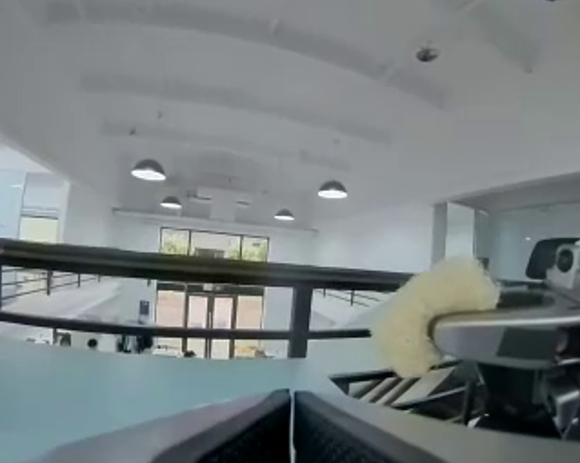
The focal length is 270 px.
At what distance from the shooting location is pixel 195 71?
3.770 m

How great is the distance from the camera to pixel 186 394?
49.0cm

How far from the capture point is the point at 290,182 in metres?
7.014

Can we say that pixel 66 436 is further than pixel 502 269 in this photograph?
No

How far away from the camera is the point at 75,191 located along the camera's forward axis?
15.370ft

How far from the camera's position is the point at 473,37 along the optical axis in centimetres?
241.2

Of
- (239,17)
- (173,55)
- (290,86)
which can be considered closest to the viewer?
(239,17)

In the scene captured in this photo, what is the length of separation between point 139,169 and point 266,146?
2.812 m

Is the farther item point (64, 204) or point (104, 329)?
point (64, 204)

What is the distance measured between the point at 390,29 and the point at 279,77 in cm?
173.6

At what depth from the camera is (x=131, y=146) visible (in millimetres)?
5363

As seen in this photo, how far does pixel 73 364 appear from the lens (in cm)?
51.1

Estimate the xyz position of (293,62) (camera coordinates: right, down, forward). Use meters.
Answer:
(0.056, -2.382, 3.555)

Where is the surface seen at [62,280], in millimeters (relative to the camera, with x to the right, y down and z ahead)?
(-4633, 923, 4549)

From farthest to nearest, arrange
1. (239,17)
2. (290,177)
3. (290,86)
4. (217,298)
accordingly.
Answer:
(217,298) → (290,177) → (290,86) → (239,17)

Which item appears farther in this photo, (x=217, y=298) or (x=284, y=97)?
(x=217, y=298)

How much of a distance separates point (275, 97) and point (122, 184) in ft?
15.378

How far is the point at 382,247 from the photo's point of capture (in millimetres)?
5665

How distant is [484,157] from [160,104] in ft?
17.045

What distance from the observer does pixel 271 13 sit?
277.5 centimetres

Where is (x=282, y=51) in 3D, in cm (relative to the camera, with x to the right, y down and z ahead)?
(-9.0, -242.1, 335.2)

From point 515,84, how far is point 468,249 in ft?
10.121

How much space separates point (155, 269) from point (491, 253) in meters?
6.067
